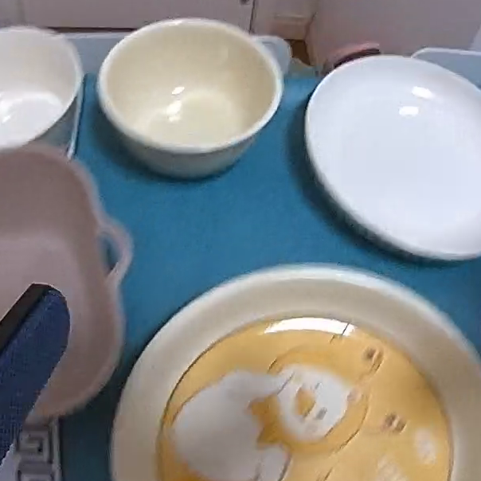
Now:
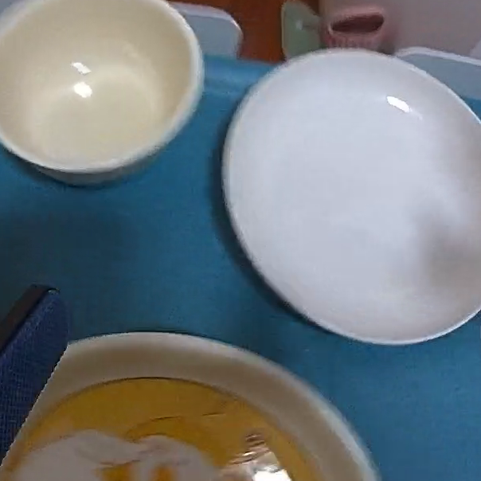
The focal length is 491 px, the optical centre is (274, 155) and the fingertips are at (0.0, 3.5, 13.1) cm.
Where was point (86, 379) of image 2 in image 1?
[223, 326]
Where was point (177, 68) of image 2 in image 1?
[257, 75]
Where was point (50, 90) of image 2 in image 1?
[148, 108]
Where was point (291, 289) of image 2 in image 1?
[380, 225]
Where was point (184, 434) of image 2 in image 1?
[315, 359]
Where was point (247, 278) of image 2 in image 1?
[338, 231]
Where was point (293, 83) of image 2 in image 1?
[343, 81]
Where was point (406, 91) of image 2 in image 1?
[427, 81]
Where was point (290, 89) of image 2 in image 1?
[341, 86]
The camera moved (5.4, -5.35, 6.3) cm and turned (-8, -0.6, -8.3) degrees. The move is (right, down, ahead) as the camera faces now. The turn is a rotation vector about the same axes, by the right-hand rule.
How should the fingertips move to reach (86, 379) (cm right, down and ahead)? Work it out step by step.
Same point in image 1: (223, 326)
Lens distortion: too large to triangulate
Estimated depth ≈ 19.5 cm
Right of the camera ≈ -8.6 cm
Down from the camera ≈ 10.2 cm
From the fingertips = (right, down, depth) - fingertips = (-8.6, 10.2, 19.5) - (0.0, 3.5, 13.1) = (-8.6, 6.7, 6.4) cm
Is that point where the fingertips would close? no
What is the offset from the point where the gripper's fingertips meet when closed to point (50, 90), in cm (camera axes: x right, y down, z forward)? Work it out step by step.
Same point in image 1: (148, 108)
Lens distortion: too large to triangulate
Estimated depth ≈ 26.9 cm
Right of the camera ≈ -13.4 cm
Down from the camera ≈ -3.9 cm
From the fingertips = (right, down, depth) - fingertips = (-13.4, -3.9, 26.9) - (0.0, 3.5, 13.1) = (-13.4, -7.4, 13.8) cm
Is that point where the fingertips would close? no
